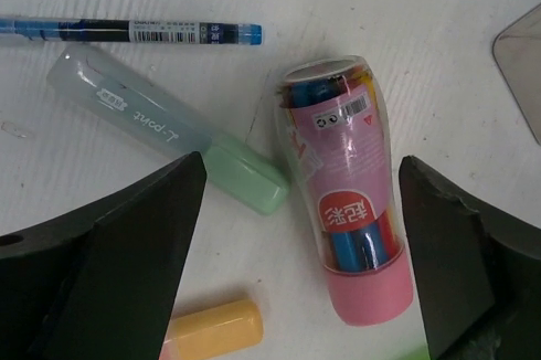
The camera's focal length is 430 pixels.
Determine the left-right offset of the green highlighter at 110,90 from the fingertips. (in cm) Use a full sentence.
The left-right offset of the green highlighter at 110,90 with respect to the end effector is 8.3 centimetres to the left.
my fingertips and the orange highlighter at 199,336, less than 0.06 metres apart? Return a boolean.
False
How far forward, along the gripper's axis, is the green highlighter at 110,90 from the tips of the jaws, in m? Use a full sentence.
The forward distance from the fingertips along the gripper's pointing direction to the green highlighter at 110,90 is 0.043 metres.
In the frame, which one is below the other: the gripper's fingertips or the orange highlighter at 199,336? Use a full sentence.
The orange highlighter at 199,336 appears below the gripper's fingertips in the frame.
